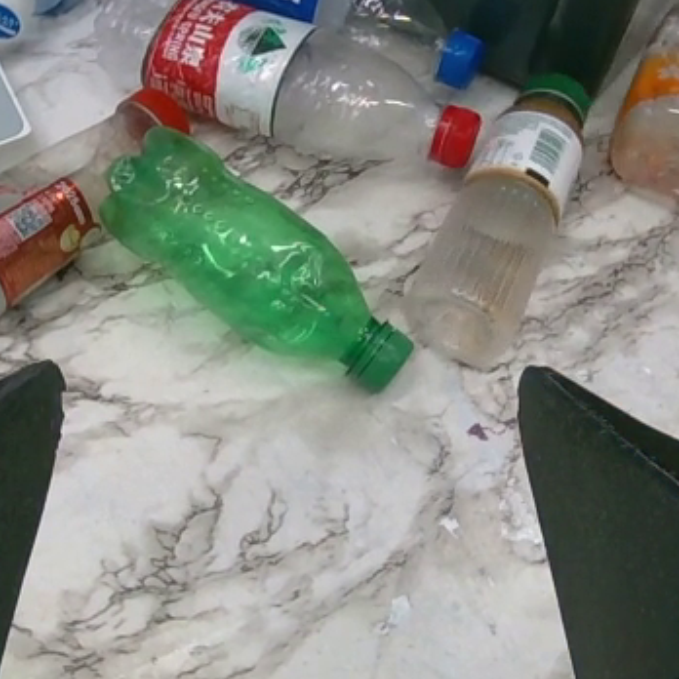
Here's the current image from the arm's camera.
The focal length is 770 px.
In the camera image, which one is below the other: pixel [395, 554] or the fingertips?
Pixel [395, 554]
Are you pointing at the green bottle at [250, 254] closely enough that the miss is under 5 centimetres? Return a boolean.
False
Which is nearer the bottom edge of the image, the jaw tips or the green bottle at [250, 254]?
The jaw tips
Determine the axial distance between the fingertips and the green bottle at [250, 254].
~14.6 centimetres
